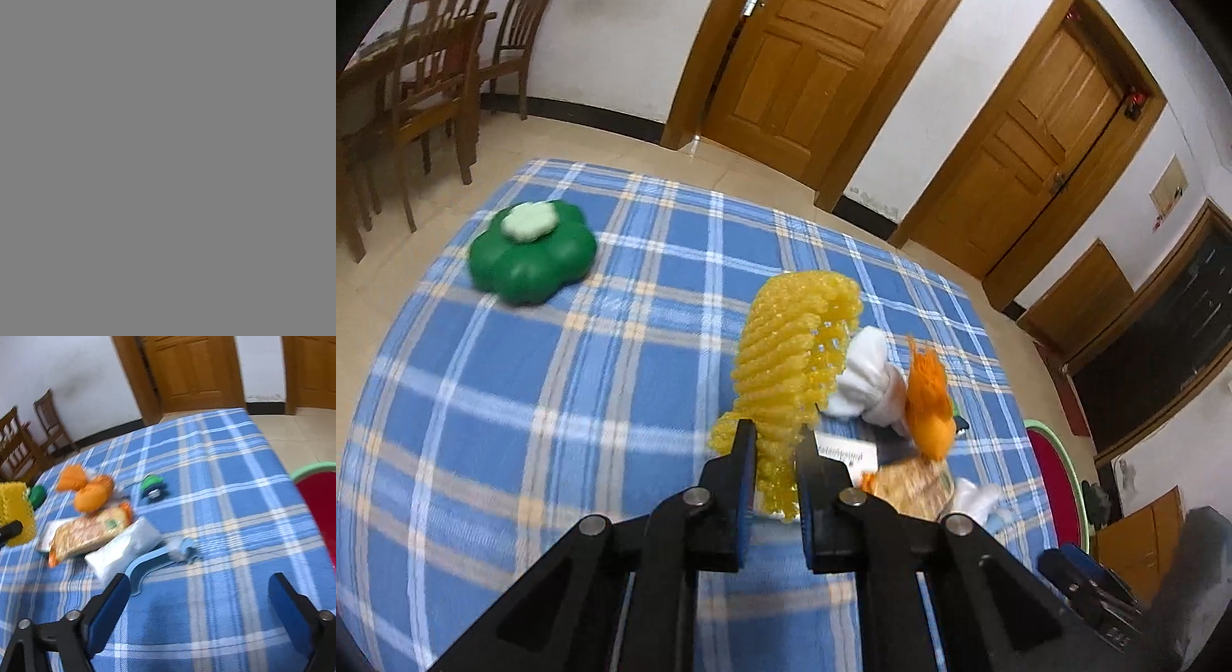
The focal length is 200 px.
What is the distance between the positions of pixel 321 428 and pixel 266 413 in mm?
510

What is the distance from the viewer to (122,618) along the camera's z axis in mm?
144

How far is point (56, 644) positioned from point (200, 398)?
2.070 metres

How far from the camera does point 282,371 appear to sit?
1.104 m

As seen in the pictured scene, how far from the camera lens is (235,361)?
118.4 centimetres

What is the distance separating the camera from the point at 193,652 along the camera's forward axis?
0.108 meters

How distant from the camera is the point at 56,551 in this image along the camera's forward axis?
182 millimetres

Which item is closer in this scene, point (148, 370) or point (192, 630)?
point (192, 630)

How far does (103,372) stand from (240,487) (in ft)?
6.368

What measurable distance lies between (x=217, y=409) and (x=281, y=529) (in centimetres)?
193.2

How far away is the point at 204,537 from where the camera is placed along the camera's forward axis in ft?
0.562

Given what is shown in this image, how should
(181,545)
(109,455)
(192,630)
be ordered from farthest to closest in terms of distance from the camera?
(109,455) → (181,545) → (192,630)

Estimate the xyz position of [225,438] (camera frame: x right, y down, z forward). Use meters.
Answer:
(0.084, -0.101, 0.279)

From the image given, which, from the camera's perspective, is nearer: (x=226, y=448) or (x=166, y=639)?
(x=166, y=639)

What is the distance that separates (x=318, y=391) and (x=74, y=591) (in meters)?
2.182

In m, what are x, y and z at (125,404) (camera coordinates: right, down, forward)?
(-0.451, -0.990, 1.750)

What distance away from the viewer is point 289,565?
124 mm

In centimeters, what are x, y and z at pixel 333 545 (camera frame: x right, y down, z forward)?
(31.7, 7.4, 27.4)

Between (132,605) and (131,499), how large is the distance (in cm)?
13.4

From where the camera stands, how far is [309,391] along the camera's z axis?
4.168 feet

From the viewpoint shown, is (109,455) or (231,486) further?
(109,455)

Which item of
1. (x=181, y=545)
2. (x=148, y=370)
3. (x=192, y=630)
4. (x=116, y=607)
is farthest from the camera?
(x=148, y=370)

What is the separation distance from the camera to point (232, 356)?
1160 mm
